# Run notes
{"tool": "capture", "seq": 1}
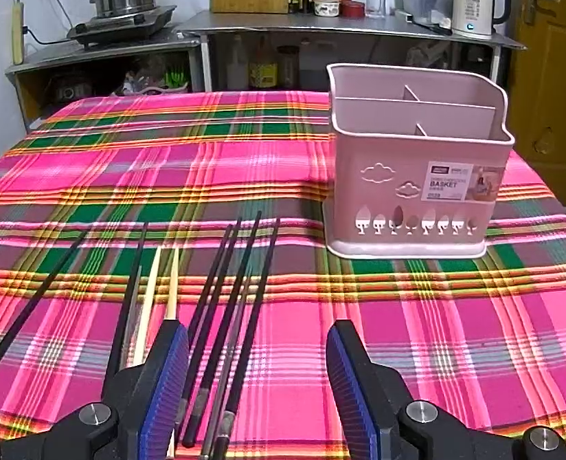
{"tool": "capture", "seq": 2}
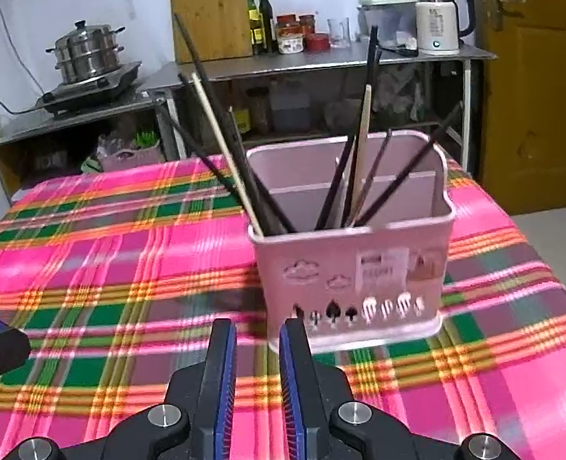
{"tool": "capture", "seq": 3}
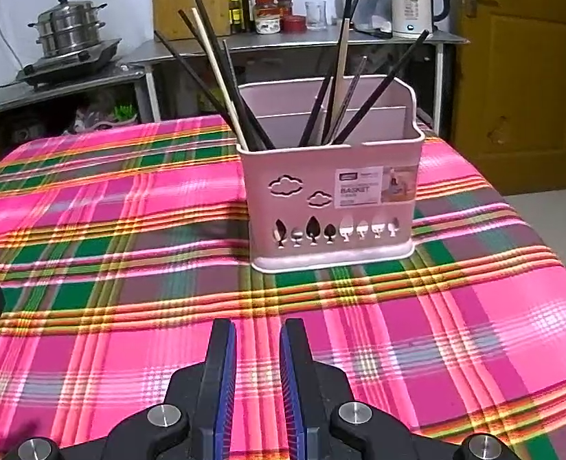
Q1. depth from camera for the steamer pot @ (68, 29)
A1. 1259 millimetres.

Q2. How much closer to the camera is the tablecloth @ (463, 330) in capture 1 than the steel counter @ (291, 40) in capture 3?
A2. 1038 millimetres.

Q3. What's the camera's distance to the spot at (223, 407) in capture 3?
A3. 85 millimetres.

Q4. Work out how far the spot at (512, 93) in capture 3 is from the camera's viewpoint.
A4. 1509 millimetres.

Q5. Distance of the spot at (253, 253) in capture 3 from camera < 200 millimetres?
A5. No.

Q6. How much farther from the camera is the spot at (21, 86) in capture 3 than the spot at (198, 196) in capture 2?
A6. 758 millimetres.

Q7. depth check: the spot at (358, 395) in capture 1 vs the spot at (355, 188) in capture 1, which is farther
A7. The spot at (355, 188) in capture 1.

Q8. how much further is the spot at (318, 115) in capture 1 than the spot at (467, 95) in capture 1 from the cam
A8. 272 millimetres.

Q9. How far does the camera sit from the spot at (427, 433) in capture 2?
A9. 255 millimetres.

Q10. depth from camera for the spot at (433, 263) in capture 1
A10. 345 millimetres.

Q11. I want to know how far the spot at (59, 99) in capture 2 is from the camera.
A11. 1261 millimetres.

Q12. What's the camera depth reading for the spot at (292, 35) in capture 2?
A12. 1513 millimetres.

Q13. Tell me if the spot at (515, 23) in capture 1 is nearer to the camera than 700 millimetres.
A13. No.

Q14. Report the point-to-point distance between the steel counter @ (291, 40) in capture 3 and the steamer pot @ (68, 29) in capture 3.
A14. 806 millimetres.

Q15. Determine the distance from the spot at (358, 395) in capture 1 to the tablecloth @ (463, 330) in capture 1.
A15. 236 millimetres.

